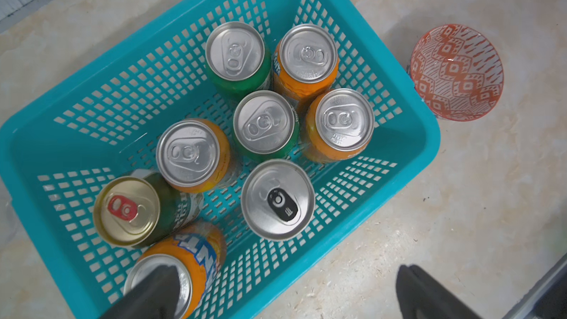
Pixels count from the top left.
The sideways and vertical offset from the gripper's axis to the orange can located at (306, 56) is 2.4 cm right and 5.1 cm up.
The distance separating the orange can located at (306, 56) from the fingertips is 16.5 cm.
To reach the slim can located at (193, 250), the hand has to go left.
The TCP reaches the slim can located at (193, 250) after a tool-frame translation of 7.4 cm left, 8.7 cm down and 7.8 cm forward.
